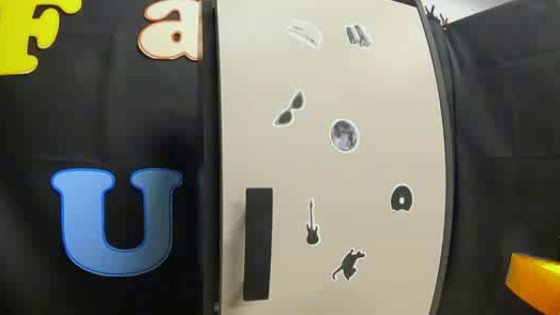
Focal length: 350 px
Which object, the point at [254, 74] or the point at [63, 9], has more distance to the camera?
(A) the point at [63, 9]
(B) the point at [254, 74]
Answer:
(A)
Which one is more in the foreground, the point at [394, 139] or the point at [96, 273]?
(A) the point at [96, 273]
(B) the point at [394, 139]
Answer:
(B)
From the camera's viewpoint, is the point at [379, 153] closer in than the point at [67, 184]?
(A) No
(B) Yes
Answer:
(B)
